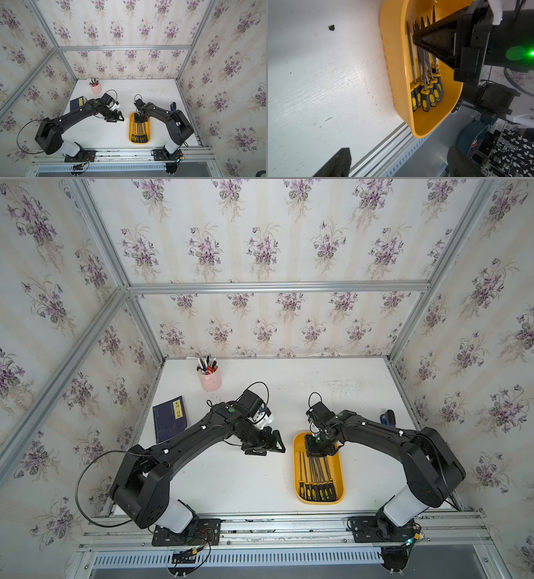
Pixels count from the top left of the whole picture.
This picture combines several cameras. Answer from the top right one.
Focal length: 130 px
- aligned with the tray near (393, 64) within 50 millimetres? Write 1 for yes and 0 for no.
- 1
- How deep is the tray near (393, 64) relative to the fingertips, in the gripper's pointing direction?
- About 11 centimetres.
